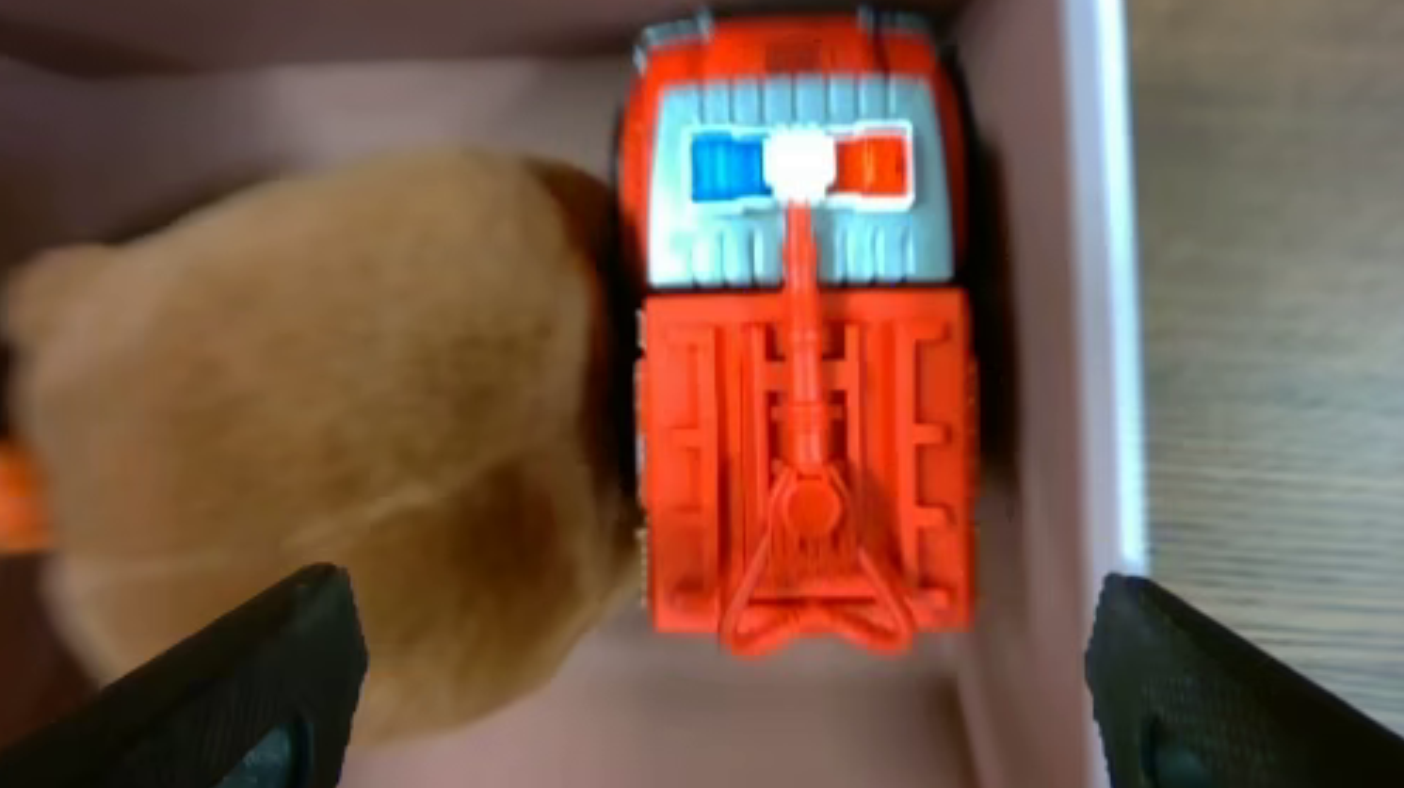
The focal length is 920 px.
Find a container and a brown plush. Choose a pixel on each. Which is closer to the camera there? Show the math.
Container: at (145, 24), depth ≈ 16.1 cm
Brown plush: at (309, 391), depth ≈ 11.9 cm
Comparison: 11.9 < 16.1
Closer: brown plush
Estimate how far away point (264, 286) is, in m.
0.12
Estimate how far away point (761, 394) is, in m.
0.12
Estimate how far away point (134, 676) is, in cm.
6.8
